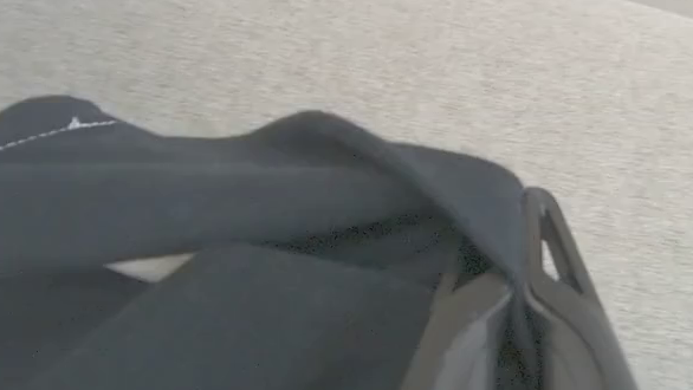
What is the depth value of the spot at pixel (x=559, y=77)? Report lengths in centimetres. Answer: 24.9 cm
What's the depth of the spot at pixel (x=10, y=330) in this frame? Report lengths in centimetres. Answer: 20.0 cm
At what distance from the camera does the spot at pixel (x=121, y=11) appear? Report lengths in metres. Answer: 0.262 m
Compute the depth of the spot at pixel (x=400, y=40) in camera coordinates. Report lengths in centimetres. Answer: 25.7 cm
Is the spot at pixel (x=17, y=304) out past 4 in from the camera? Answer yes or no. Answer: yes
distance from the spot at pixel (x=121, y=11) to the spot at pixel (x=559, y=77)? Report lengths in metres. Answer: 0.188 m
